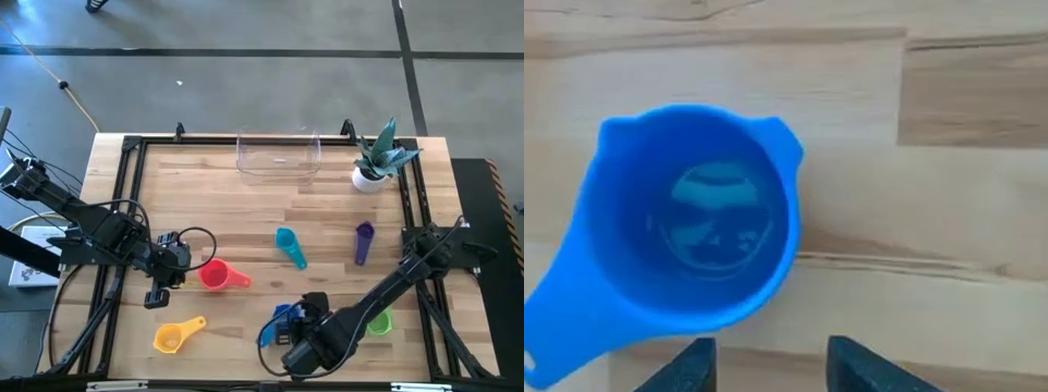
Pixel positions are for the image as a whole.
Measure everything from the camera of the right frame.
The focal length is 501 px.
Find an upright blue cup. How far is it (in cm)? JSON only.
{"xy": [692, 231], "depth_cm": 21.4}
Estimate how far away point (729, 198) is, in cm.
20.8
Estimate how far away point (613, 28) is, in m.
0.21
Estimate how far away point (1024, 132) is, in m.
0.19
